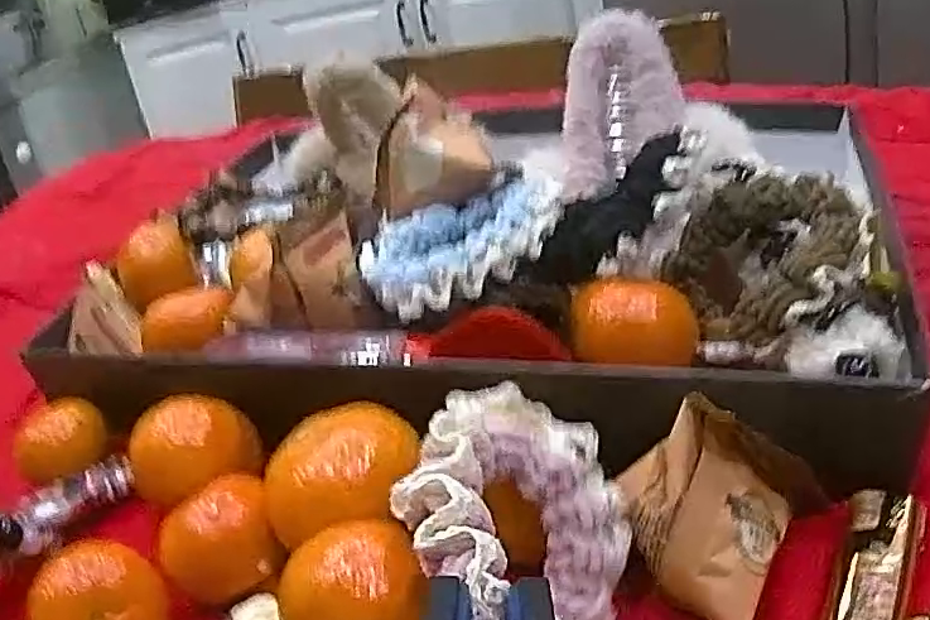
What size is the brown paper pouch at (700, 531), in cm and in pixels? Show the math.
Actual size ≈ 4.2 cm
Edge pixels: (660, 590), (764, 440)
Apparent size = √((764 − 660)² + (590 − 440)²) = 183 px
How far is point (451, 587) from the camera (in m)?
0.115
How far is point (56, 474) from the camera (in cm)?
24.4
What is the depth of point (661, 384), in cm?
18.3
